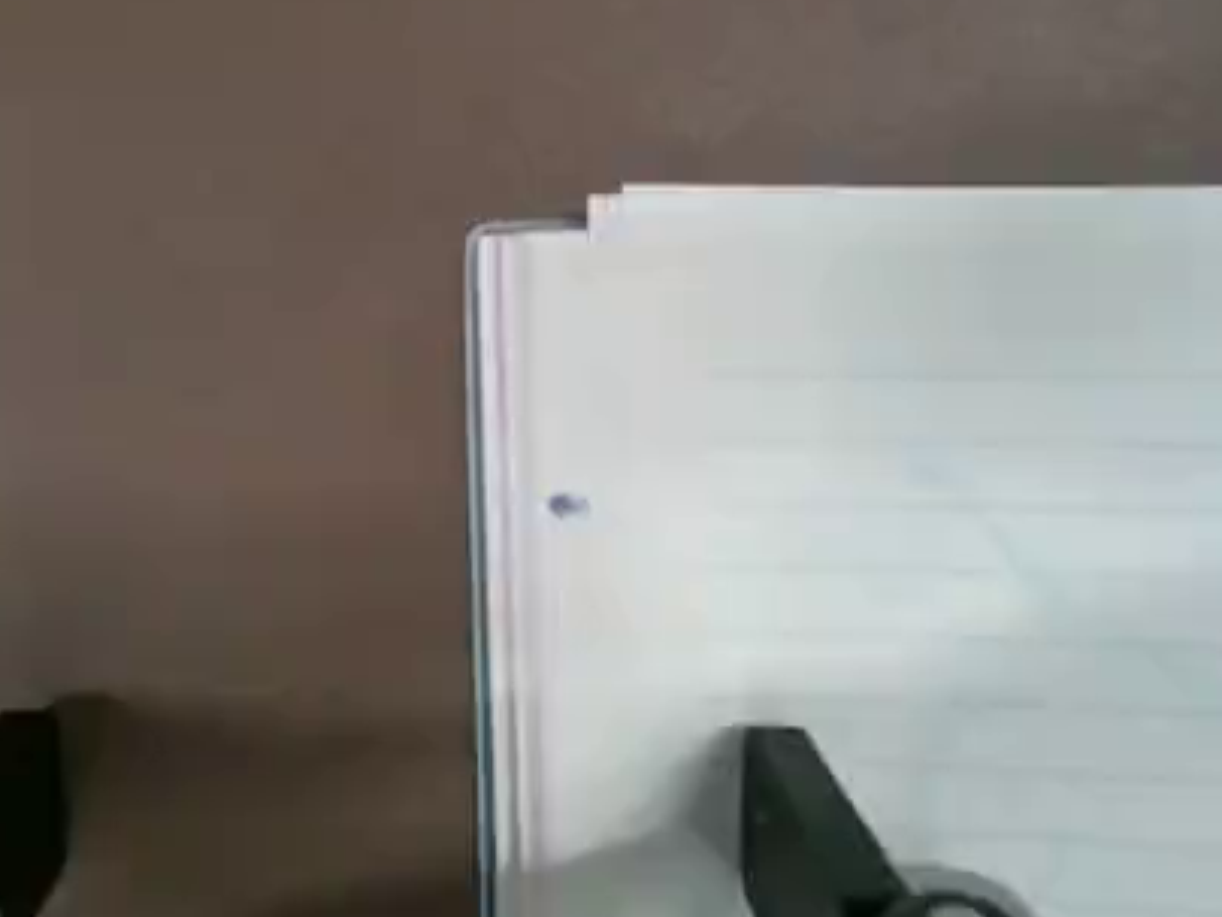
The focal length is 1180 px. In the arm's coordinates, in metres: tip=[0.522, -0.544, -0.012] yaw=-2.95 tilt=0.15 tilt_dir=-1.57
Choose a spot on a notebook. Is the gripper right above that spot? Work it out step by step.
Notebook: pixel (1026, 491)
Spot straight below the gripper: (409, 736)
Error right in the image ≈ 0.075 m
Error up in the image ≈ 0.034 m
Image right, in the arm's axes = (cos(yaw), sin(yaw)) = (cos(-2.95), sin(-2.95)) = (-0.982, -0.190)
Image up, in the arm's axes = (-sin(yaw), cos(yaw)) = (0.190, -0.982)
Move = error right × image right + error up × image up = 0.075 × (-0.982, -0.190) + 0.034 × (0.190, -0.982) = (-0.067, -0.048) m
Goal = tip + move = (0.522, -0.544) + (-0.067, -0.048) = (0.455, -0.592) m
Distance to move = √((-0.067)² + (-0.048)²) = 0.082 m
Lined up (within 0.02 m)? 0.082 ≥ 0.02, so no
